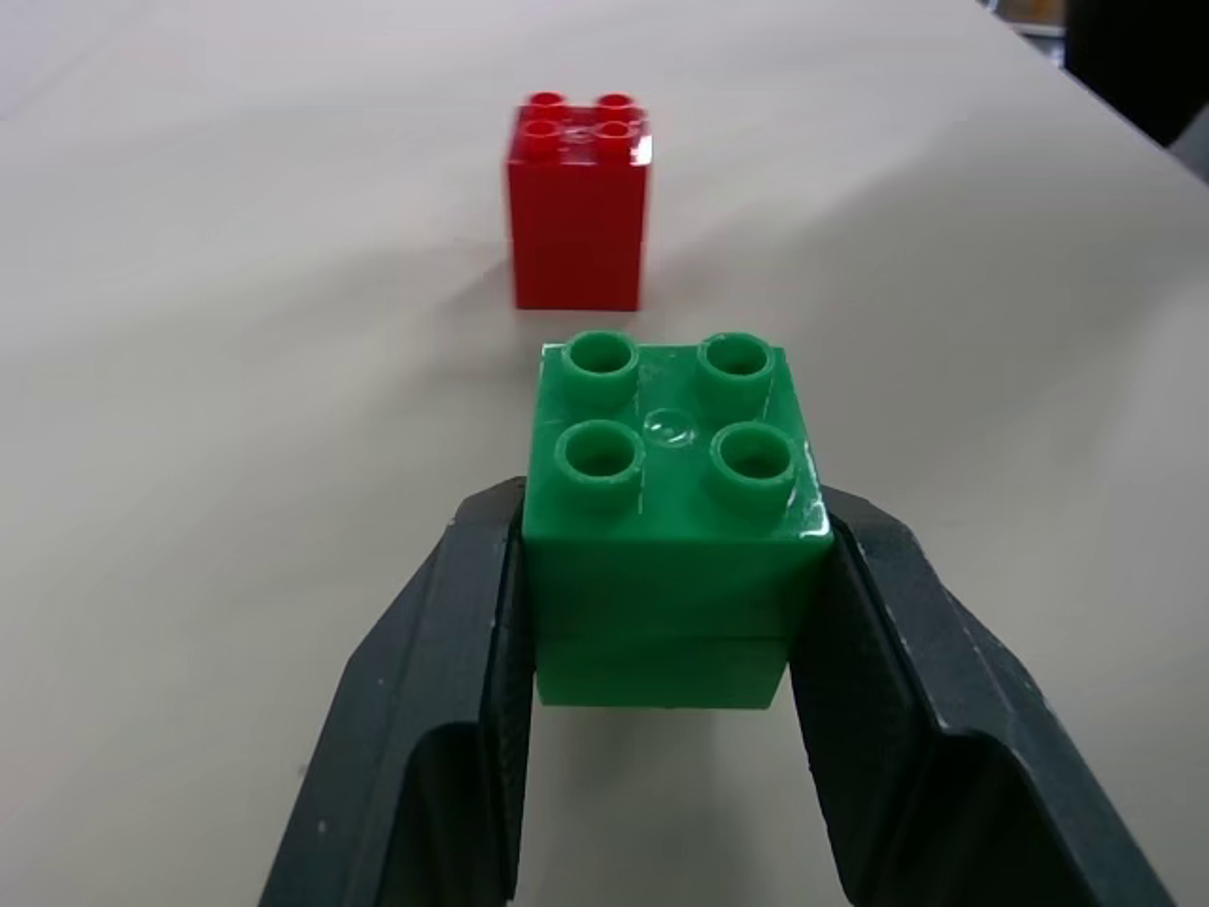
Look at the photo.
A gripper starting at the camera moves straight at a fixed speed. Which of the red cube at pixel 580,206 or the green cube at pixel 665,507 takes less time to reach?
the green cube

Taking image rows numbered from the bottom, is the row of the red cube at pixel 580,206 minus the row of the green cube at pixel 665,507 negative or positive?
positive

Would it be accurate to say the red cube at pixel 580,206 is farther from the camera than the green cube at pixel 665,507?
yes

